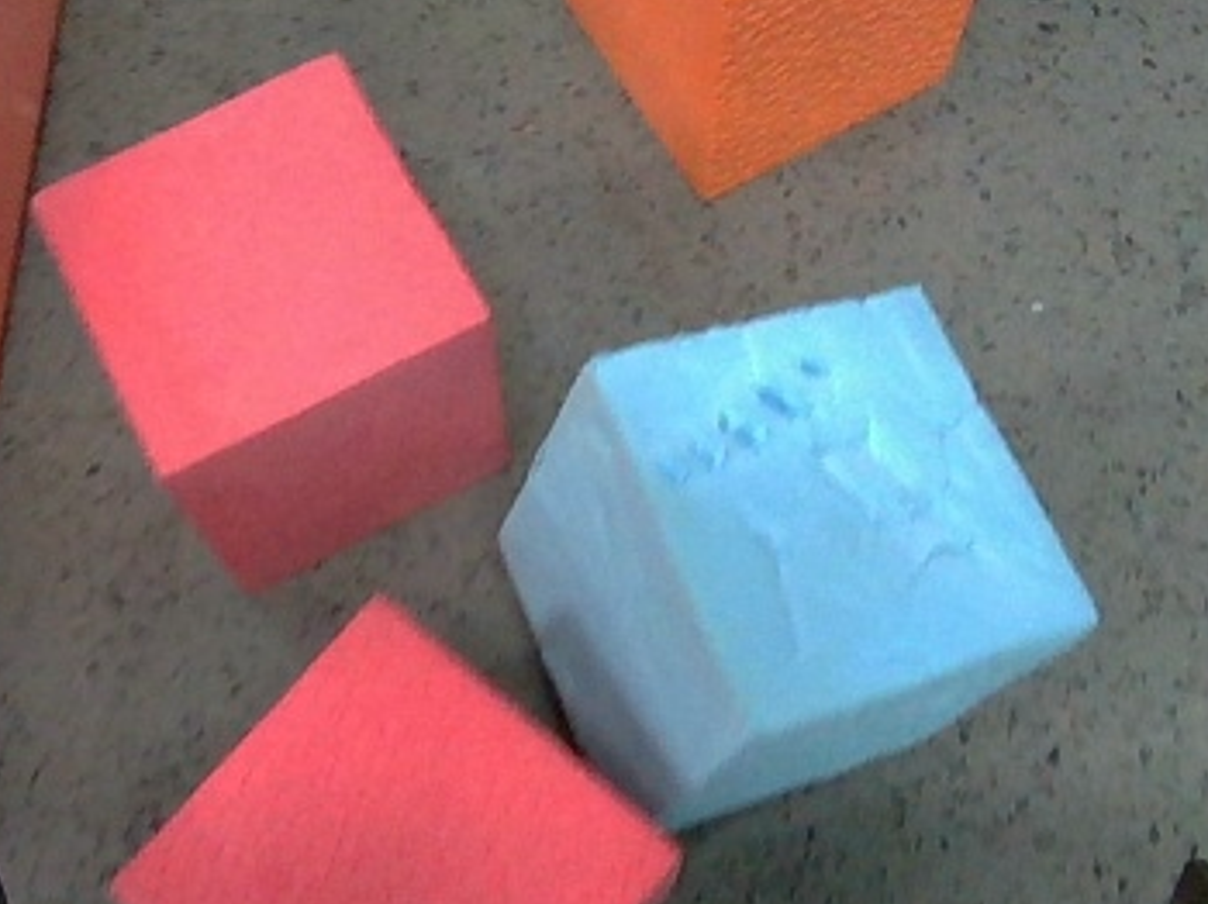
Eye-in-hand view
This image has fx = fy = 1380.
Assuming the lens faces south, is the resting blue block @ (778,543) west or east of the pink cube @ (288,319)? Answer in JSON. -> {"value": "west"}
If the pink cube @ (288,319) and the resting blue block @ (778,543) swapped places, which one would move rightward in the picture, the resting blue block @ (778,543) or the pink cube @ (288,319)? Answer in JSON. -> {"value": "the pink cube"}
